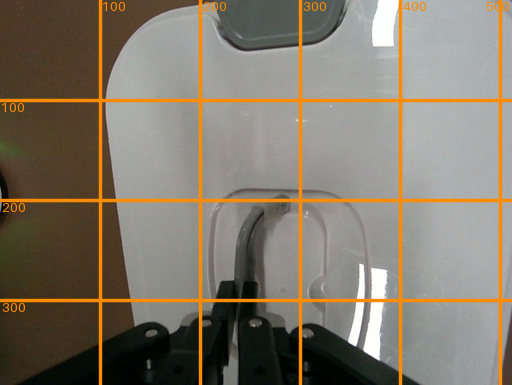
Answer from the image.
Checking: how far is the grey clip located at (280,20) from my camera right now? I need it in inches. 8.6
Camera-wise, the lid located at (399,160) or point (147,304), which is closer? lid located at (399,160)
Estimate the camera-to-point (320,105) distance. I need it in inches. 8.8
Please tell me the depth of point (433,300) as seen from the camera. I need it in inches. 8.8
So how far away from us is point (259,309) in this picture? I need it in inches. 10.1
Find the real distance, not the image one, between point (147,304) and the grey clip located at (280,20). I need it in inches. 10.6
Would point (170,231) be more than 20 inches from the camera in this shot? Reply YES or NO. NO.
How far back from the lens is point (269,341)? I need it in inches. 4.2
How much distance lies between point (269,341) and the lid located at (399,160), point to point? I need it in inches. 6.5
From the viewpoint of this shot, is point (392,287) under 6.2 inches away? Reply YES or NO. NO.
